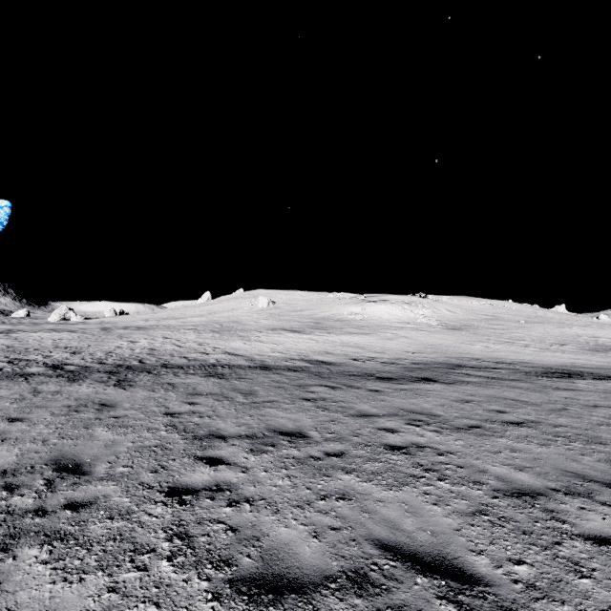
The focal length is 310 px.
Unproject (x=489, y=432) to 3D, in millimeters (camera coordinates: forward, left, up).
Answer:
(7332, -4411, -3059)

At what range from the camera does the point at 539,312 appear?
55.2m

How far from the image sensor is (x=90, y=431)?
272 inches

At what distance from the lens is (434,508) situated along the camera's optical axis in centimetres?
433

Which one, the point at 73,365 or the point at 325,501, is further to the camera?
the point at 73,365

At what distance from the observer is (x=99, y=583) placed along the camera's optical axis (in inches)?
119

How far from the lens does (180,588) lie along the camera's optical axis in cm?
297

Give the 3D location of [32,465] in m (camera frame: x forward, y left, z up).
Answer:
(5.34, 4.76, -2.80)

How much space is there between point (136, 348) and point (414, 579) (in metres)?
23.9

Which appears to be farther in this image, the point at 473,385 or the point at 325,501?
the point at 473,385

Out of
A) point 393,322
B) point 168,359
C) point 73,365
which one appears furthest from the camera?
point 393,322

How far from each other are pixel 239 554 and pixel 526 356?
2595cm

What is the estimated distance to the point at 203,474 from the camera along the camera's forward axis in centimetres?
513

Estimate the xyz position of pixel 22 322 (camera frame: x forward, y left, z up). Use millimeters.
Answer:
(60156, 55739, -3290)

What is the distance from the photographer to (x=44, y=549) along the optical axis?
135 inches

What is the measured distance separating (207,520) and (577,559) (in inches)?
172

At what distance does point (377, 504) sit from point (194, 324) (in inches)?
1723

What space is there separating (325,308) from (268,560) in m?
48.0

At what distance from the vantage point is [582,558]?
11.3 feet

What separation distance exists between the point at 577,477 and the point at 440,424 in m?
2.88

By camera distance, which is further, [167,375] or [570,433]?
[167,375]

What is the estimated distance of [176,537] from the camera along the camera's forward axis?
365 cm

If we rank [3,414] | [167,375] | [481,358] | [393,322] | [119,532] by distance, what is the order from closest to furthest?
[119,532], [3,414], [167,375], [481,358], [393,322]
